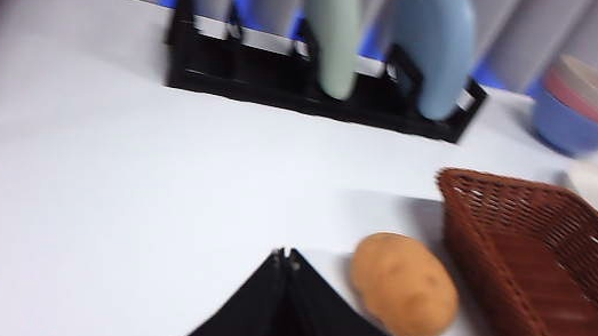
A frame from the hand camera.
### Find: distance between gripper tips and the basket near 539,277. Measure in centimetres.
~44.7 cm

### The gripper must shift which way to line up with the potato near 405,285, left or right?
right

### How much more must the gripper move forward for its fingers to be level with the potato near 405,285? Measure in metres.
~0.198 m

